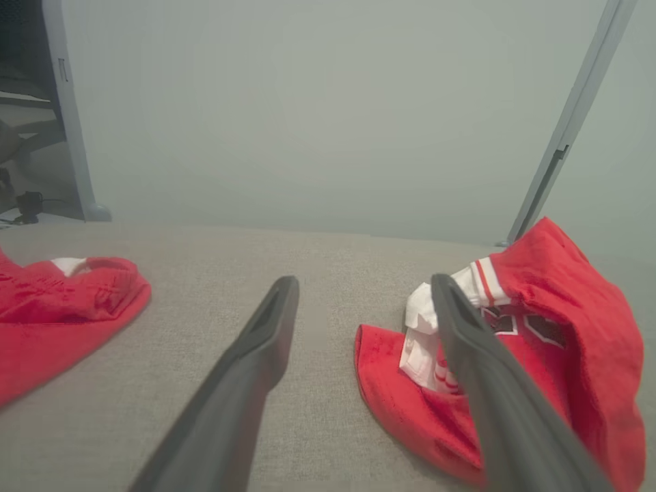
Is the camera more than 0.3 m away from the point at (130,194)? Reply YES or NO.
YES
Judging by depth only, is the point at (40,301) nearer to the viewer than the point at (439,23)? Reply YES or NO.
YES
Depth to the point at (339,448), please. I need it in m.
About 0.206 m
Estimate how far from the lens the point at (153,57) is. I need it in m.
About 0.574 m
